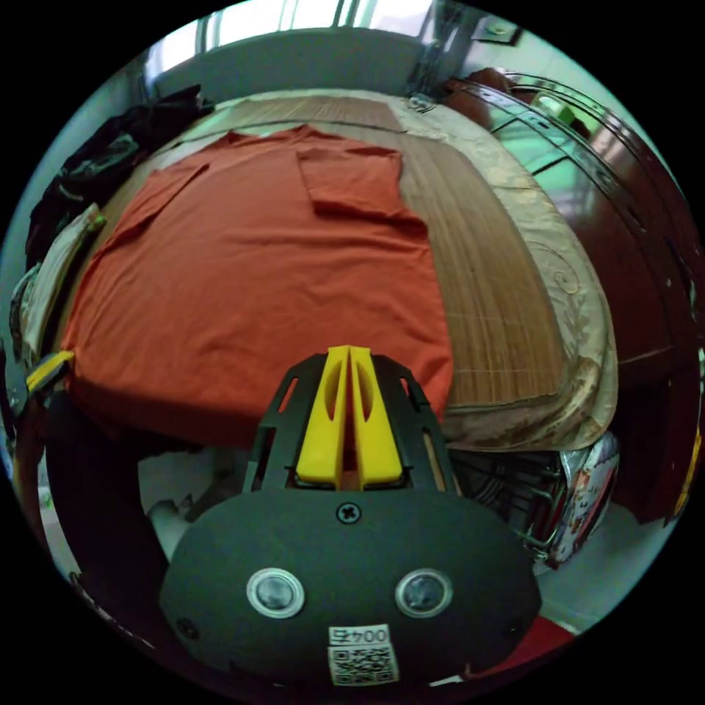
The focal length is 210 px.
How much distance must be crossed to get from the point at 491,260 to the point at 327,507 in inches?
13.81

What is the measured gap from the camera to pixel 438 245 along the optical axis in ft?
0.80

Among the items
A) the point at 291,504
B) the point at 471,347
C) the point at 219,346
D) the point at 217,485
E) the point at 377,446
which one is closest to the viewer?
the point at 291,504

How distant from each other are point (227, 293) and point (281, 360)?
98mm

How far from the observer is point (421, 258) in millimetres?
225

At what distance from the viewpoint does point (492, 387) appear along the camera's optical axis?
0.20 metres

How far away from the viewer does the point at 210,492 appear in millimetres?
463

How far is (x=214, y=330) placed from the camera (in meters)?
0.17

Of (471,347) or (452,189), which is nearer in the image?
(471,347)

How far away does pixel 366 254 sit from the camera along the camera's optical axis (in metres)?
0.22

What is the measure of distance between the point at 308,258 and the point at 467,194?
37.0 centimetres

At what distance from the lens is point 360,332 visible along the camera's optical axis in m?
0.19

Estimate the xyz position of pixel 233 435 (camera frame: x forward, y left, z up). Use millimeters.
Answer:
(177, 122, -78)

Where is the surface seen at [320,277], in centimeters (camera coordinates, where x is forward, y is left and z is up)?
(20.1, 3.4, 8.3)

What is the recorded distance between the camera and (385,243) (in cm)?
22.4

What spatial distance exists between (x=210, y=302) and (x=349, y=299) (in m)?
0.15

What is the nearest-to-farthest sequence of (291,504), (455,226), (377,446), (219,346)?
(291,504)
(377,446)
(219,346)
(455,226)

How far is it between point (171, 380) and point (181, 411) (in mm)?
33

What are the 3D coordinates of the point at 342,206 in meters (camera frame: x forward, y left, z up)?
(0.224, 0.014, 0.195)

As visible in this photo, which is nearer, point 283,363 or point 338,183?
point 283,363

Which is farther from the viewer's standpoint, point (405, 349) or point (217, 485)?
point (217, 485)

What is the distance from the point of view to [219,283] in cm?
18.5

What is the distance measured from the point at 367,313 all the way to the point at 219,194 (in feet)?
1.04
